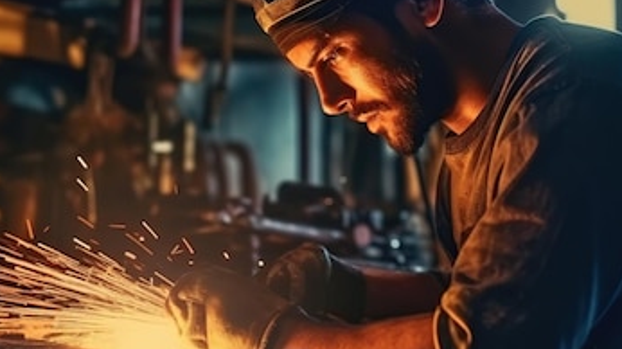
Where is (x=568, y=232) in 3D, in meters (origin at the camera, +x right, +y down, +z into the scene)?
(0.43, 0.10, 1.76)

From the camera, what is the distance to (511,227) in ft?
5.95

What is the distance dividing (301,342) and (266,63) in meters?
4.30

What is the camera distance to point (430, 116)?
243 centimetres

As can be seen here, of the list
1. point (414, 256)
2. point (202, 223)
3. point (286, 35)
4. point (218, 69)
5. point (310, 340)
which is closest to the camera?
point (310, 340)

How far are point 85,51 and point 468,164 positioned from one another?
9.79ft

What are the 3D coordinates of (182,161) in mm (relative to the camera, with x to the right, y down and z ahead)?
(-583, -61, 4698)

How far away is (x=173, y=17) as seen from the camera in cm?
467

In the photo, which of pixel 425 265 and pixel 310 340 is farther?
pixel 425 265

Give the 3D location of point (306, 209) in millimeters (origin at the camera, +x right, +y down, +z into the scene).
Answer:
(-19, 143, 4231)

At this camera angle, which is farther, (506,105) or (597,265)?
(506,105)

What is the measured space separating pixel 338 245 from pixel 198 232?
26.6 inches

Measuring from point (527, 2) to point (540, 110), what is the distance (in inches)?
202

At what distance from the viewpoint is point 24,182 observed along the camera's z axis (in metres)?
4.45

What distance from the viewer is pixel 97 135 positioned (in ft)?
14.8

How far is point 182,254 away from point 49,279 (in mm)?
582

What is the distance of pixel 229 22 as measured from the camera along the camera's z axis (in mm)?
4592

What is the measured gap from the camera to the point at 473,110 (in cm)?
241

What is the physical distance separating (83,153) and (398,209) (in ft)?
5.33

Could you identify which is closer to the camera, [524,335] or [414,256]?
[524,335]

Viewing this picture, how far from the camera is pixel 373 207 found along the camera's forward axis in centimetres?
512

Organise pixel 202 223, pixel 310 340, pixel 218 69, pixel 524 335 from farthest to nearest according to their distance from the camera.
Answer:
pixel 218 69 > pixel 202 223 > pixel 310 340 > pixel 524 335

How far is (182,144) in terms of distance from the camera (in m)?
4.70
